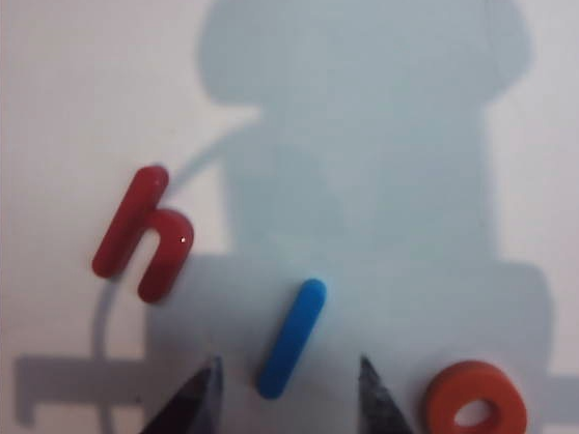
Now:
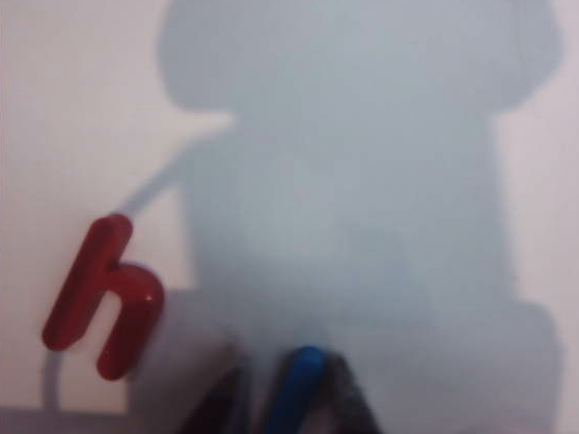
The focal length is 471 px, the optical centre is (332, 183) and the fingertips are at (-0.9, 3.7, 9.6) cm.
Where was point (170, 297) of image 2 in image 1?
[200, 239]
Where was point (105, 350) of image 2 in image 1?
[144, 277]
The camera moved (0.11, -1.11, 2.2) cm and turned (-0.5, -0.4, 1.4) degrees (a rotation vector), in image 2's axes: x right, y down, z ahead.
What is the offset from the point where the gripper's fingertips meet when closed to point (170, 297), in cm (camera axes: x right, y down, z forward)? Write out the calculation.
Match in image 1: (200, 239)
Lens distortion: small
Without the rotation = (200, 239) rotated by (0.5, 0.4, -1.4) degrees = (205, 238)
Disparity in y = 238 − 297 = -59 px
Pixels from centre = 238 − 183 = 55 px
Depth = (focal length × move down − pixels from centre × move ahead) / disparity = (471 × (-1.11) − 55 × 2.2) / (-59) = (-522.81 − 121) / (-59) = -643.81 / (-59) = 10.9 cm
Right of the camera = (x − centre x) × depth / focal length = (170 − 332) × 10.9 / 471 = -3.7 cm
Down from the camera = (y − centre y) × depth / focal length = (297 − 183) × 10.9 / 471 = 2.6 cm
From the fingertips = (right, down, depth) − fingertips = (-3.7, 2.6, 10.9) − (-0.9, 3.7, 9.6) = (-2.8, -1.1, 1.3) cm
Is that point where the fingertips would close? no
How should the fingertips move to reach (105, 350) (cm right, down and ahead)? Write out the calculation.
Match in image 1: (144, 277)
Lens distortion: small
Without the rotation = (144, 277) rotated by (0.5, 0.4, -1.4) degrees = (150, 277)
Disparity in y = 277 − 350 = -73 px
Pixels from centre = 277 − 183 = 94 px
Depth = (focal length × move down − pixels from centre × move ahead) / disparity = (471 × (-1.11) − 94 × 2.2) / (-73) = (-522.81 − 206.8) / (-73) = -729.61 / (-73) = 10.0 cm
Right of the camera = (x − centre x) × depth / focal length = (105 − 332) × 10.0 / 471 = -4.8 cm
Down from the camera = (y − centre y) × depth / focal length = (350 − 183) × 10.0 / 471 = 3.5 cm
From the fingertips = (right, down, depth) − fingertips = (-4.8, 3.5, 10.0) − (-0.9, 3.7, 9.6) = (-3.9, -0.2, 0.4) cm
Is that point where the fingertips would close? maybe
